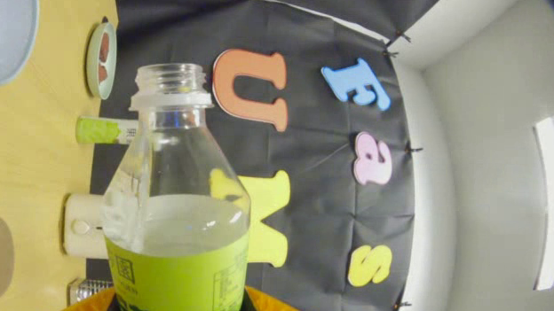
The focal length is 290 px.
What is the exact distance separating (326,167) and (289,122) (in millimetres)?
228

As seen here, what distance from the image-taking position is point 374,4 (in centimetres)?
111.8

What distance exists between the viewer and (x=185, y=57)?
0.866 meters

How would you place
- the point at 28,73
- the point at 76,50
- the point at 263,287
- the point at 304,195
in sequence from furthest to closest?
the point at 304,195
the point at 263,287
the point at 76,50
the point at 28,73

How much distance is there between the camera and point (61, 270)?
441 mm

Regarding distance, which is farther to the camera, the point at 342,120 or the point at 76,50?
the point at 342,120

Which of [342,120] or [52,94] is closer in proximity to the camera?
[52,94]

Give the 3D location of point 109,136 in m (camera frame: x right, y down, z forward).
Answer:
(-0.323, -0.048, 0.491)

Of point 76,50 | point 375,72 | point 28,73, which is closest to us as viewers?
point 28,73

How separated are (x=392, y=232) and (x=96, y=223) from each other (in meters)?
1.141

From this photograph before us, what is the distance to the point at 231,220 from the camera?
0.314 feet

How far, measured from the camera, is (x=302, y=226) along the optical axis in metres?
0.949

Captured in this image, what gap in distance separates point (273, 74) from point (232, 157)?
0.404 meters

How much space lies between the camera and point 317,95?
1.110 metres

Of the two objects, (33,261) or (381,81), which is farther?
(381,81)

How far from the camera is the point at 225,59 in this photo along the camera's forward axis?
940 millimetres

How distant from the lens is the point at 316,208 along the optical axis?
3.245 ft

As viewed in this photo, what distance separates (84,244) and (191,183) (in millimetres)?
461

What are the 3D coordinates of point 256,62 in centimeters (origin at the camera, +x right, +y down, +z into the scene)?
(-5.7, -39.1, 100.4)

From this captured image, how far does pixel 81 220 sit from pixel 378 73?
4.638ft

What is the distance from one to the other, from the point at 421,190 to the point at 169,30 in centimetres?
136.5

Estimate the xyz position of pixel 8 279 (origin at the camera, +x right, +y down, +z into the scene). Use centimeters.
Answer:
(-35.0, 19.8, 22.1)

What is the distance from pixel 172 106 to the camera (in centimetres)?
9.6
